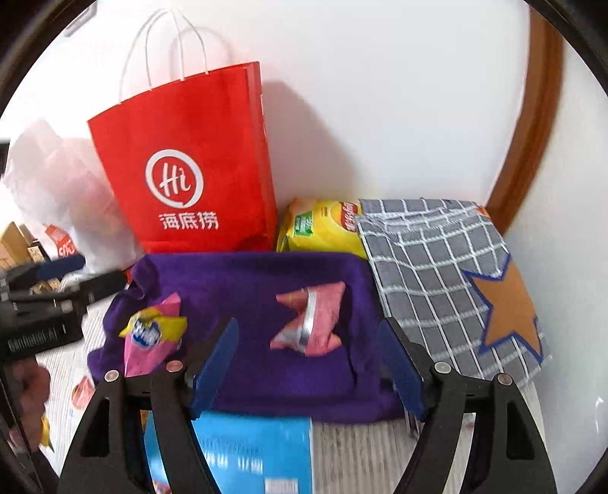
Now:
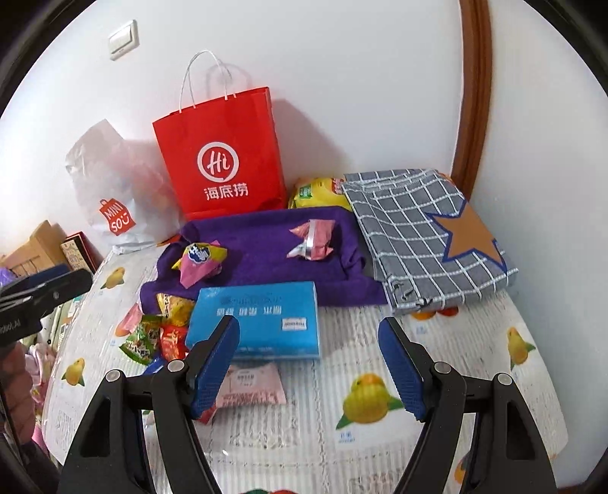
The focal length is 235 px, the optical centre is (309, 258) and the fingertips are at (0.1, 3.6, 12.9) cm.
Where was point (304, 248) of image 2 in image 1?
[298, 335]
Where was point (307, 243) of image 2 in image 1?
[303, 326]
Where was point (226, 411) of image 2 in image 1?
out of view
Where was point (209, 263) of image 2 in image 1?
[160, 346]
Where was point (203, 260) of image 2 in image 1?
[152, 345]
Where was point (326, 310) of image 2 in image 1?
[324, 429]
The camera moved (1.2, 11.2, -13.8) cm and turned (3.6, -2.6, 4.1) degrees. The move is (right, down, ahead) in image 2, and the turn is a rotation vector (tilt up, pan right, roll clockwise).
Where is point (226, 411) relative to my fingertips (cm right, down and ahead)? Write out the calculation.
Match in image 1: out of view, so can't triangulate
Depth by eye ≈ 21.7 cm
Right of the camera ≈ -9.6 cm
Down from the camera ≈ 17.7 cm
Offset = (right, down, depth) - fingertips = (-9.6, 17.7, 21.7) - (0.1, 3.6, 12.9) = (-9.7, 14.1, 8.8) cm
Would closing now pinch that exact spot? no
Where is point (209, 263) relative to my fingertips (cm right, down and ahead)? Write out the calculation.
Match in image 1: (160, 346)
Lens distortion: too large to triangulate
Depth by eye ≈ 34.3 cm
Right of the camera ≈ -15.6 cm
Down from the camera ≈ 0.7 cm
Offset = (right, down, depth) - fingertips = (-15.6, 0.7, 34.3) - (0.1, 3.6, 12.9) = (-15.7, -2.9, 21.4) cm
Would closing now pinch that exact spot? no
